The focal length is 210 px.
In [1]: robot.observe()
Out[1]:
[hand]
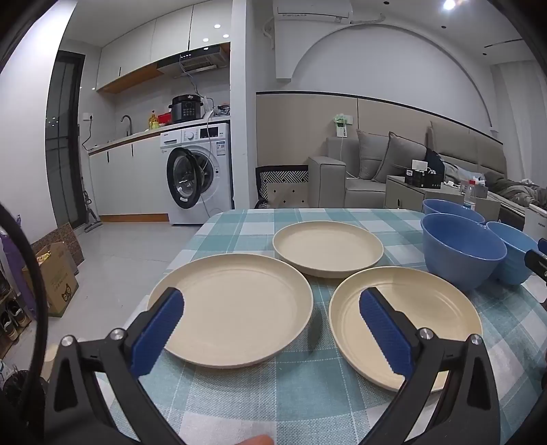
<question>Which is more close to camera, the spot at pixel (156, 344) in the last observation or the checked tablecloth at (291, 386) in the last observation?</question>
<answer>the spot at pixel (156, 344) in the last observation</answer>
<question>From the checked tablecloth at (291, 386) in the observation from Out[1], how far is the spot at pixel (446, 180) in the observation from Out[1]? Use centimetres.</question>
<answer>184.2 centimeters</answer>
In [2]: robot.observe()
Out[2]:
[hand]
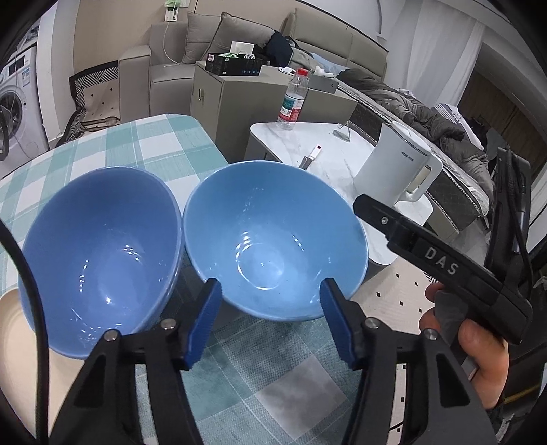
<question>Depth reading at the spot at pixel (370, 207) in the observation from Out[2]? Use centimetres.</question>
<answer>14.4 centimeters</answer>
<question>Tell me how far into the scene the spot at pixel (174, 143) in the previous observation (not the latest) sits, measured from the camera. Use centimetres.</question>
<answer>148.6 centimeters</answer>
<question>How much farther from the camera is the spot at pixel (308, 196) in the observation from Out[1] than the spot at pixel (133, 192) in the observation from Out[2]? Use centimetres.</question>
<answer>185.1 centimeters</answer>
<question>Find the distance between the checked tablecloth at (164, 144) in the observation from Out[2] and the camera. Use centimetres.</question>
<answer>34.0 centimeters</answer>
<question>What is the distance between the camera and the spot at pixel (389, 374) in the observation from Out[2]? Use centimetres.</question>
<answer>4.6 centimeters</answer>
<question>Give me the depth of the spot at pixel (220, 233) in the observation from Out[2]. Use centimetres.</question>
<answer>21.0 centimeters</answer>
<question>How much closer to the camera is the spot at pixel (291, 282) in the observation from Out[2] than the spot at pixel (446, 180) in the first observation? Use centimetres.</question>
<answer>100.6 centimeters</answer>
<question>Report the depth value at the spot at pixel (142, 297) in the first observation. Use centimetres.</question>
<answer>89.2 centimeters</answer>
